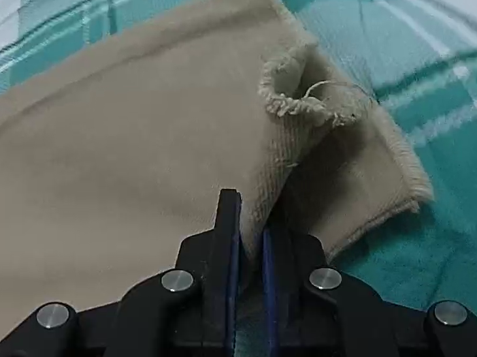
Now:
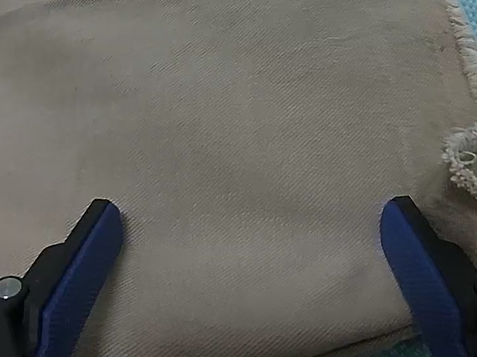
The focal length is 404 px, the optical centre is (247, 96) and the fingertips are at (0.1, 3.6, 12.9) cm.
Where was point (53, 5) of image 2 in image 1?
[27, 110]
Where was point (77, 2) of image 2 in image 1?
[40, 104]
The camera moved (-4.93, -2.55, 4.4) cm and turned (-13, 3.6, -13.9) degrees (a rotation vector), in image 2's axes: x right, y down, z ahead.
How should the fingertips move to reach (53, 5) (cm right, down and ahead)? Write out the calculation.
In image 1: (27, 110)
Lens distortion: too large to triangulate
Depth ~ 14.4 cm
Right of the camera ~ -7.7 cm
Down from the camera ~ -3.6 cm
From the fingertips = (right, down, depth) - fingertips = (-7.7, -3.6, 14.4) - (0.1, 3.6, 12.9) = (-7.8, -7.2, 1.5) cm
Would the fingertips close on that exact spot? no
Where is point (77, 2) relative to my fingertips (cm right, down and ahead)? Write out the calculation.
In image 1: (40, 104)
Lens distortion: too large to triangulate
Depth ~ 14.3 cm
Right of the camera ~ -6.6 cm
Down from the camera ~ -3.6 cm
From the fingertips = (right, down, depth) - fingertips = (-6.6, -3.6, 14.3) - (0.1, 3.6, 12.9) = (-6.7, -7.2, 1.4) cm
Would the fingertips close on that exact spot? no
